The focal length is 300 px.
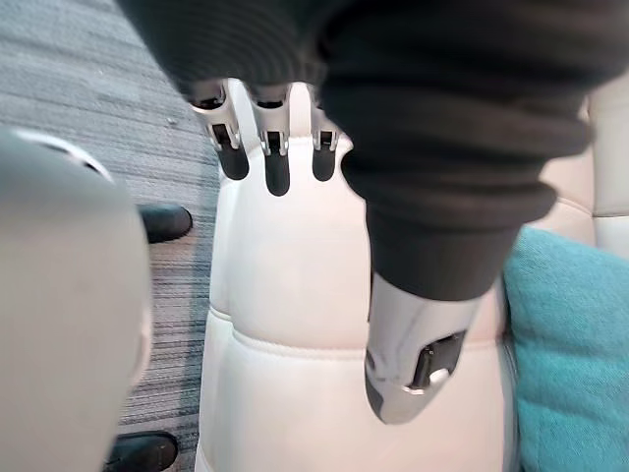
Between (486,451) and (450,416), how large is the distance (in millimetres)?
69

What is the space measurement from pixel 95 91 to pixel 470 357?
72.5cm

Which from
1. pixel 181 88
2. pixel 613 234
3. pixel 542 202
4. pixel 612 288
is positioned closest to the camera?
pixel 542 202

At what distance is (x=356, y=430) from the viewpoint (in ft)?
0.91

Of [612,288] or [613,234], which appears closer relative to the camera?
[612,288]

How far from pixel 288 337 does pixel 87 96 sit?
574 millimetres

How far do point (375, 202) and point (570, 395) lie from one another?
0.37m

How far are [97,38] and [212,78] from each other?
2.252ft

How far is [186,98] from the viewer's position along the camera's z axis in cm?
11.3

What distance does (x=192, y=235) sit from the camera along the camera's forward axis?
0.58 metres

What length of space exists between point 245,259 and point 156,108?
0.42 metres

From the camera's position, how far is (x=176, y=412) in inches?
21.39

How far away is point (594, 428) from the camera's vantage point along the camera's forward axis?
0.917 ft

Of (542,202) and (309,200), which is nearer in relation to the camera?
(542,202)

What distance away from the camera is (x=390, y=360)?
0.08 m

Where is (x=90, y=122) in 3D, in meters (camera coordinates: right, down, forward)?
(-0.410, -0.217, 0.530)

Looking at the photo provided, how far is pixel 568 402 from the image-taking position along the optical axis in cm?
29.9

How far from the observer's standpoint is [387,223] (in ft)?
0.21

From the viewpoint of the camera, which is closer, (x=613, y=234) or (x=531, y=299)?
(x=531, y=299)

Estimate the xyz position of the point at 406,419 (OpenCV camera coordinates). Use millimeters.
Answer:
(26, 52, 89)

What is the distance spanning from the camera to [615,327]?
10.91 inches

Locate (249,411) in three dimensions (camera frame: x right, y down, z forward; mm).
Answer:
(-77, 178, 318)

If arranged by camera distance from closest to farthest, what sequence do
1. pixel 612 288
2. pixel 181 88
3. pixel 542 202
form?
pixel 542 202 < pixel 181 88 < pixel 612 288
